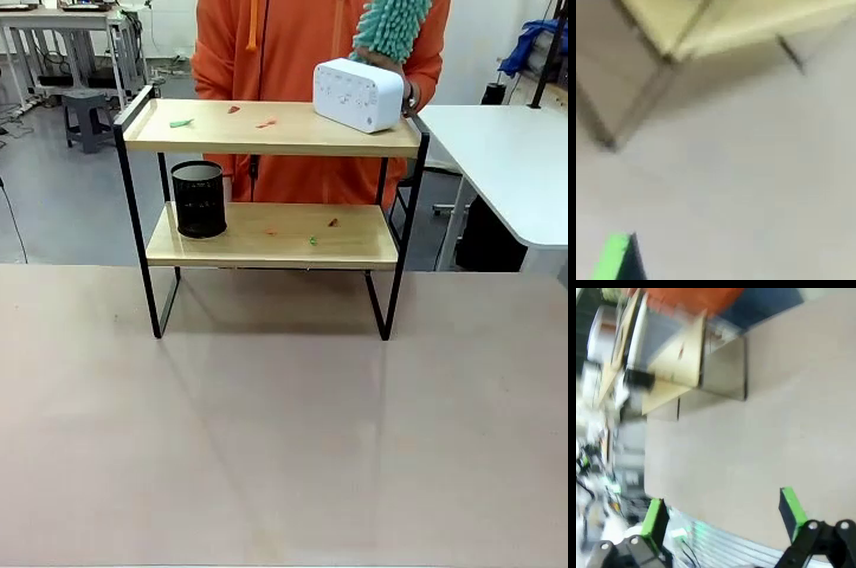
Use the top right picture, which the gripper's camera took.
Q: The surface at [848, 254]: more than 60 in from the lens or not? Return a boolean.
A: False
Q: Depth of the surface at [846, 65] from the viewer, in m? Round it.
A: 1.04 m.
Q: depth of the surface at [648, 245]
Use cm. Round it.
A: 52 cm.
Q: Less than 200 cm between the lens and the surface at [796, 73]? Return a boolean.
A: True
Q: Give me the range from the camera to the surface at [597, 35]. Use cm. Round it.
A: 65 cm.
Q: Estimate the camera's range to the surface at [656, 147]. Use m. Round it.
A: 0.61 m.
